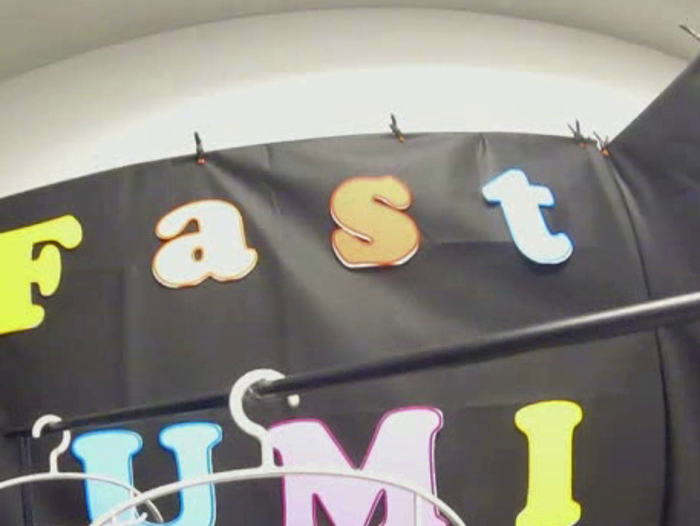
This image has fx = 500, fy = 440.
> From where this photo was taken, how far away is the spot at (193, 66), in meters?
Around 1.748 m
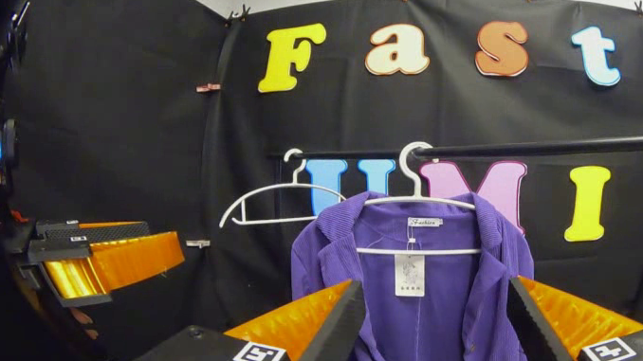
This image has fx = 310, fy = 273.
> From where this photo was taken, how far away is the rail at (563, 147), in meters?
Around 0.252 m
